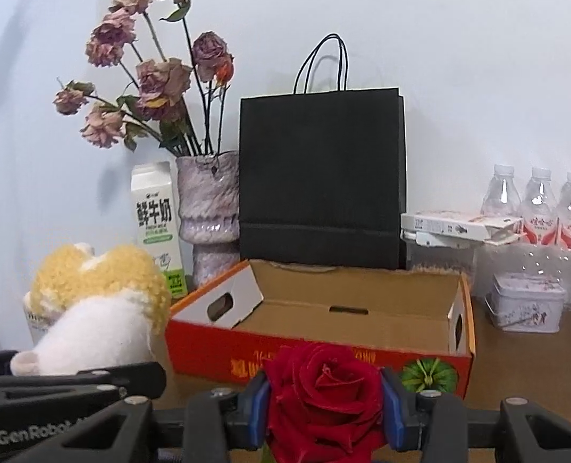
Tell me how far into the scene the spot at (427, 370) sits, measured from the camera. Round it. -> approx. 31 centimeters
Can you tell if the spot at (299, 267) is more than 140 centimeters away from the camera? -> nope
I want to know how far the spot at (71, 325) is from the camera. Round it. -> approx. 18 centimeters
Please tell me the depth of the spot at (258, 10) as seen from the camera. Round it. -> approx. 66 centimeters
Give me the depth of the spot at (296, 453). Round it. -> approx. 10 centimeters
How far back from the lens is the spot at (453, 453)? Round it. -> approx. 6 centimeters
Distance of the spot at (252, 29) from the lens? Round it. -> approx. 67 centimeters
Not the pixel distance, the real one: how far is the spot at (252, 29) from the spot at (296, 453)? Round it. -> approx. 72 centimeters
